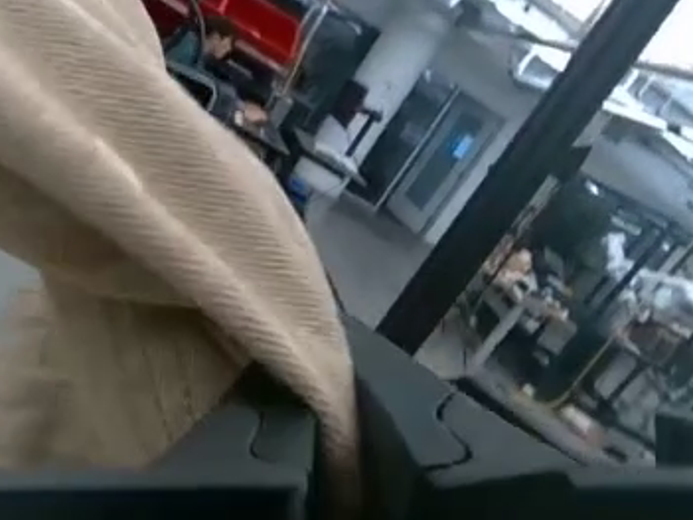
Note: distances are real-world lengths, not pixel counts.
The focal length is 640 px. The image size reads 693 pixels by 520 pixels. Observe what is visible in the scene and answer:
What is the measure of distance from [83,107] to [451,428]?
0.198 ft

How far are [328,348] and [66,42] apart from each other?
53 millimetres

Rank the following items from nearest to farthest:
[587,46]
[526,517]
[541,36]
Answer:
[526,517]
[587,46]
[541,36]

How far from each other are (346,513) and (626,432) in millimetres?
5757

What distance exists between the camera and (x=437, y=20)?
5170 millimetres

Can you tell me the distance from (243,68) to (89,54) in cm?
459.8

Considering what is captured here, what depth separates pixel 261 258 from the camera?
84 millimetres

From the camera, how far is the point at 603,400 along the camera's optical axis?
534.7 cm

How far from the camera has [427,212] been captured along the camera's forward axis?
5523 mm

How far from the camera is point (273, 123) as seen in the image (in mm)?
4477

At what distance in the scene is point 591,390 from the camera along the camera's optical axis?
537.0 centimetres

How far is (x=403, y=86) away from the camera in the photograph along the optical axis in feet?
17.279

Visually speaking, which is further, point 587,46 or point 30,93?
point 587,46

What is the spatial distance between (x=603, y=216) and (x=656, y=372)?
1.267 metres

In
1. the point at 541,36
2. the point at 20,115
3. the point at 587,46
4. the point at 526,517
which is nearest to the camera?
the point at 526,517

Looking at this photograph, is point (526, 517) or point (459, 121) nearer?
point (526, 517)

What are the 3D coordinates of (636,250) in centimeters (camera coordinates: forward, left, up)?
(534.8, -226.0, 8.5)

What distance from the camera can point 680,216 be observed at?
5.257m

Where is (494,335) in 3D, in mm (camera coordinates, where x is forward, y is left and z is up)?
(5637, -1226, -629)

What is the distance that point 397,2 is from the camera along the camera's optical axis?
504.2 cm

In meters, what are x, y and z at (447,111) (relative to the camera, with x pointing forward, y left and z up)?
(5.383, -0.811, 1.228)

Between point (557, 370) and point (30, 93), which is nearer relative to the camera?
point (30, 93)

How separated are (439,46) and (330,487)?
553.0 cm
